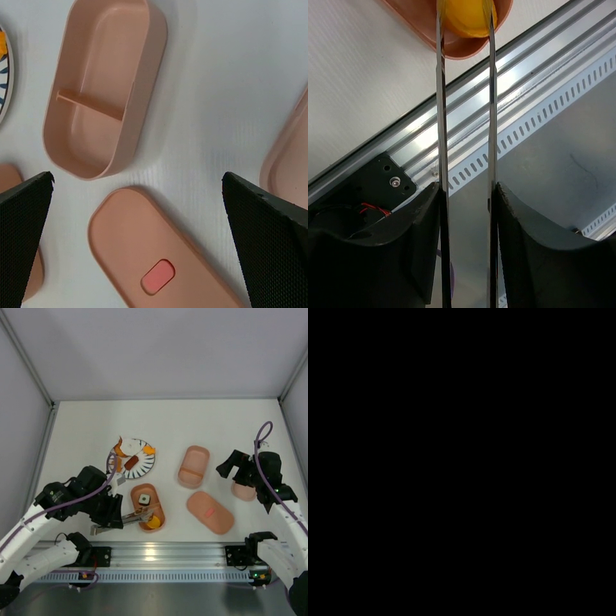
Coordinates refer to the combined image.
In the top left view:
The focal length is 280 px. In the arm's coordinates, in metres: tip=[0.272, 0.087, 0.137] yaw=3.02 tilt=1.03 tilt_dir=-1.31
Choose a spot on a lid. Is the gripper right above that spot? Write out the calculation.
Lid: pixel (150, 250)
Going straight down, the gripper lands at: (208, 165)
Gap right in the image ≈ -0.059 m
Gap up in the image ≈ -0.086 m
Image right, in the arm's axes = (cos(yaw), sin(yaw)) = (cos(3.02), sin(3.02)) = (-0.993, 0.121)
Image up, in the arm's axes = (-sin(yaw), cos(yaw)) = (-0.121, -0.993)
Move = gap right × image right + gap up × image up = -0.059 × (-0.993, 0.121) + (-0.086) × (-0.121, -0.993) = (0.069, 0.078) m
Goal = tip + move = (0.272, 0.087) + (0.069, 0.078) = (0.341, 0.165) m
Length of the move = √(0.069² + 0.078²) = 0.104 m
Lined up (within 0.02 m)? 0.104 ≥ 0.02, so no
